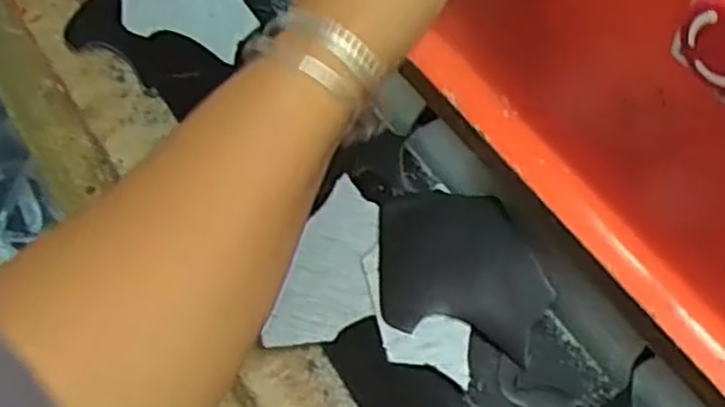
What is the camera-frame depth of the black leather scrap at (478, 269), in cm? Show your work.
Edges: (380, 291), (554, 291)
True size across the view ≈ 11.5 cm
Size in pixels = 554 − 380 = 174 px
Focal length ≈ 770 px
Depth = focal length × true size ÷ size in pixels = 770 × 11.5 ÷ 174 = 50.9 cm
